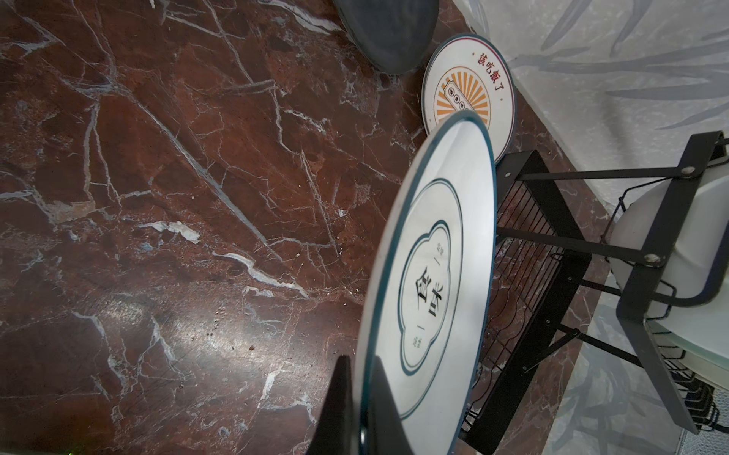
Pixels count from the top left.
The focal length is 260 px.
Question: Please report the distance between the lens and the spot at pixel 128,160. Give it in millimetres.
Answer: I'd estimate 259 millimetres.

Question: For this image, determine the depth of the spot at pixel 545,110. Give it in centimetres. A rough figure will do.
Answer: It's 53 centimetres away.

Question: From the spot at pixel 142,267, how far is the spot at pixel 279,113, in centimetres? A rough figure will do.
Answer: roughly 22 centimetres

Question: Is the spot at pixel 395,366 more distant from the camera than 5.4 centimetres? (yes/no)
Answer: Yes

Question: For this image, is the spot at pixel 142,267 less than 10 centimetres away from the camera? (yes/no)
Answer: No

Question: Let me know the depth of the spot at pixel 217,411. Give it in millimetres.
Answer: The spot at pixel 217,411 sits about 314 millimetres away.

